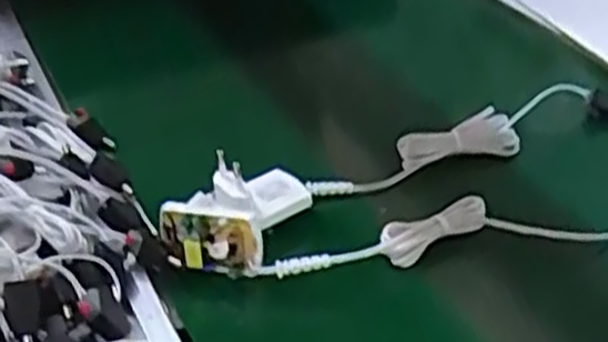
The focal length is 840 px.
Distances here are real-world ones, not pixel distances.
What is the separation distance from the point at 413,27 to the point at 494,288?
554 mm

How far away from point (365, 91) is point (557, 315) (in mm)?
568

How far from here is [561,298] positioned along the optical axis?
20.85 inches

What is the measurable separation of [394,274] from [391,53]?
577 millimetres

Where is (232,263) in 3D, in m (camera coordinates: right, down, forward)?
(-0.040, 0.052, 0.472)

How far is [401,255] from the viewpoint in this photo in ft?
1.615

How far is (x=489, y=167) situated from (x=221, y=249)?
8.21 inches

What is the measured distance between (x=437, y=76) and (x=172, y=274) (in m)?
0.680

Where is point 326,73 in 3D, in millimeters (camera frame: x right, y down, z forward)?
(27, -116, 1014)

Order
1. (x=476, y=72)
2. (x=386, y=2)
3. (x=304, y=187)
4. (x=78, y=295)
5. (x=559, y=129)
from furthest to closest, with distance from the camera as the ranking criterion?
(x=476, y=72) > (x=386, y=2) > (x=559, y=129) > (x=304, y=187) > (x=78, y=295)

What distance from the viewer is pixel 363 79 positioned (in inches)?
41.18

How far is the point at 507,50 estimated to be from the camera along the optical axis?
1.092m

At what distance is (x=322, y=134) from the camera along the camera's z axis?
1086mm

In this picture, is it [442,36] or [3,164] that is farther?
[442,36]

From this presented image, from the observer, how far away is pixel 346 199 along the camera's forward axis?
21.68 inches

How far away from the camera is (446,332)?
0.523 metres

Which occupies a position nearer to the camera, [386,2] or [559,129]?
[559,129]

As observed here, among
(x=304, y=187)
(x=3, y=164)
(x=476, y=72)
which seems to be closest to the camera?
(x=3, y=164)

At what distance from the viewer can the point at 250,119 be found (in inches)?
39.87

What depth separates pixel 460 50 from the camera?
42.23 inches

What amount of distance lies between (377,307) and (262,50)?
51.0cm

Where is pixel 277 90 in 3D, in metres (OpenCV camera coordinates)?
(-0.031, -0.095, 1.000)

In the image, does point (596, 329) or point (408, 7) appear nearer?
point (596, 329)
